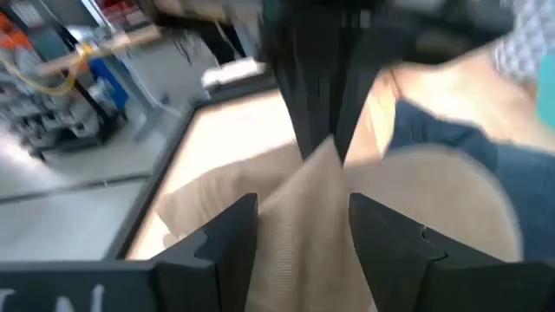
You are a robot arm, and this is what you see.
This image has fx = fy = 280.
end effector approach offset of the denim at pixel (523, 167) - 0.119 m
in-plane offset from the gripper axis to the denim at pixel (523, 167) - 0.192 m to the right, 0.030 m down
